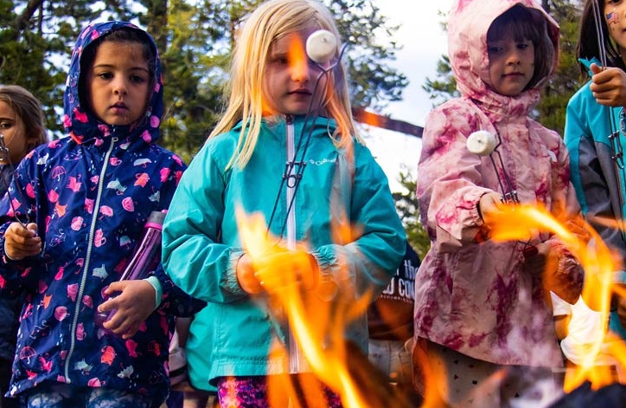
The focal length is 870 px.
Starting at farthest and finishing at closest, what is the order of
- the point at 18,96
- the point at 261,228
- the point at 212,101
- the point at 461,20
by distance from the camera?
the point at 212,101 > the point at 18,96 > the point at 461,20 > the point at 261,228

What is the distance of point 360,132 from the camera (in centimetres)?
312

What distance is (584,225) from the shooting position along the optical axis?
3.09 meters

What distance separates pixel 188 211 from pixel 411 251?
2.79m

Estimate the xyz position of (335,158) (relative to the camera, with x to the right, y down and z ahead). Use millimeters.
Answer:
(72, -149, 2855)

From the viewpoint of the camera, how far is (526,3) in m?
3.15

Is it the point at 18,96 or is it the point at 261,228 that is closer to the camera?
the point at 261,228

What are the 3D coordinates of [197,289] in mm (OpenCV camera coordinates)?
(-342, 254, 2604)

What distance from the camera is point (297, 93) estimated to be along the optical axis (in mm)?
2935

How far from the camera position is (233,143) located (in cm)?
286

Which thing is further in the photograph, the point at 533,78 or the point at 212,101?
the point at 212,101

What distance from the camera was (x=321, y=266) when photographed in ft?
8.36

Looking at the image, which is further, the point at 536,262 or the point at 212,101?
the point at 212,101

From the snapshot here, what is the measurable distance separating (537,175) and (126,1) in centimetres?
492

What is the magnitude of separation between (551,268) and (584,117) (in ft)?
2.29

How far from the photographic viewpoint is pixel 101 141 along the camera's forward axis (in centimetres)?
323

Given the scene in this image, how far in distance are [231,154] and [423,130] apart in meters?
0.73

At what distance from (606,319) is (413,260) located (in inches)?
91.9

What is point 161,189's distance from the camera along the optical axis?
10.3 feet

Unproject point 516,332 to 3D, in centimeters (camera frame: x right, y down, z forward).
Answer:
(68, 43, 287)

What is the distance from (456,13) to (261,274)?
138cm

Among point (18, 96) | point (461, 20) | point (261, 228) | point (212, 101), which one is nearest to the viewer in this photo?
point (261, 228)

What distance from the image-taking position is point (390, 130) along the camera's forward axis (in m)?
3.96
